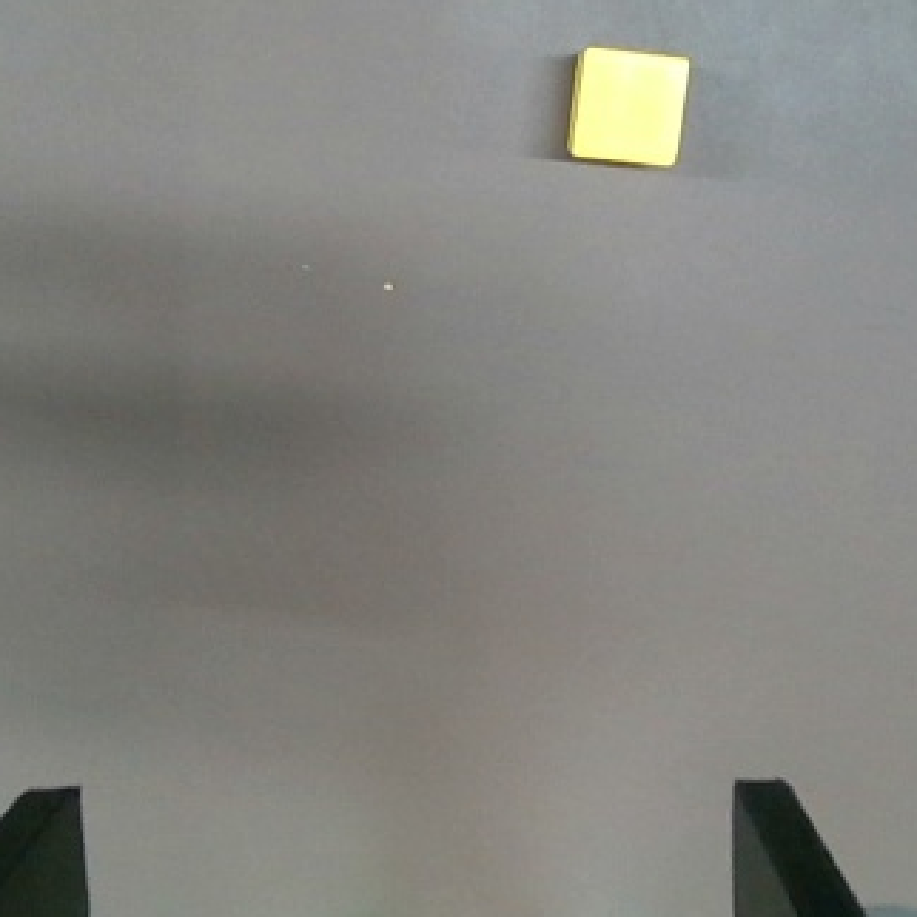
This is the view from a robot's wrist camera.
Determine whether the small yellow cube is wider than 3 centimetres.
a: Yes
b: No
a: Yes
Range to the small yellow cube?
a: 51 centimetres
b: 24 centimetres
a: 51 centimetres
